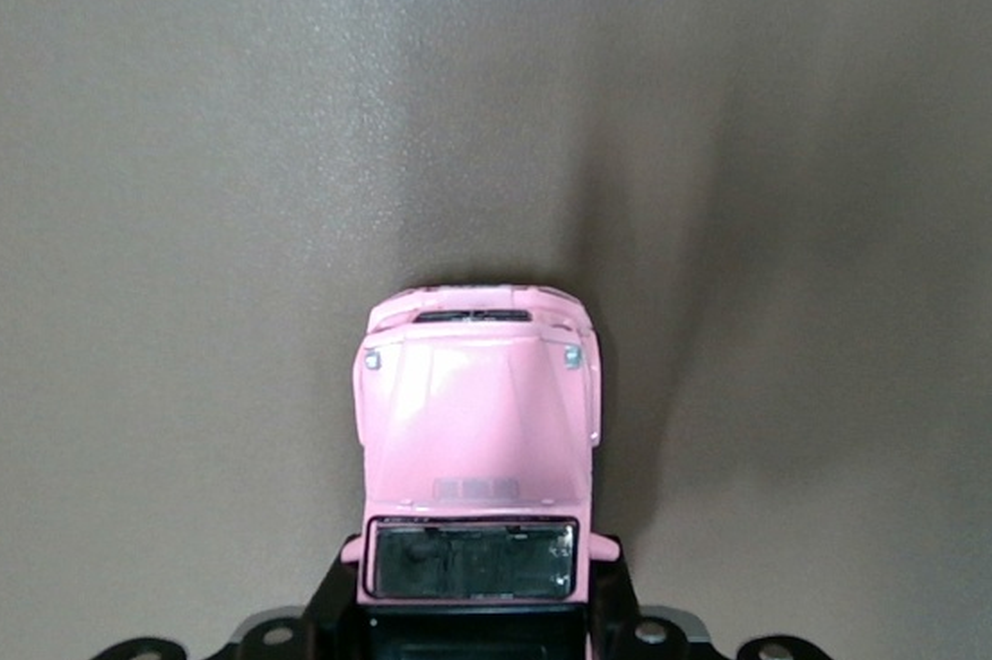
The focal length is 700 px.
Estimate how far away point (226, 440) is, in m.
0.177
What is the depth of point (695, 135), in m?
0.151
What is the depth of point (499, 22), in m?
0.146
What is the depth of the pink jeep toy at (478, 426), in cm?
13.6
